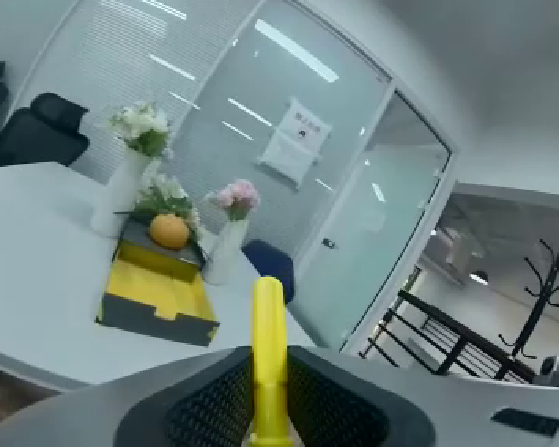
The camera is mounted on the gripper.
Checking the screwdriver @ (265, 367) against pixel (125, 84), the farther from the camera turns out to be pixel (125, 84).
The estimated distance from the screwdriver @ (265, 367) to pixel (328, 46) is 1950 mm.
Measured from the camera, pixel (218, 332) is 441 mm away.
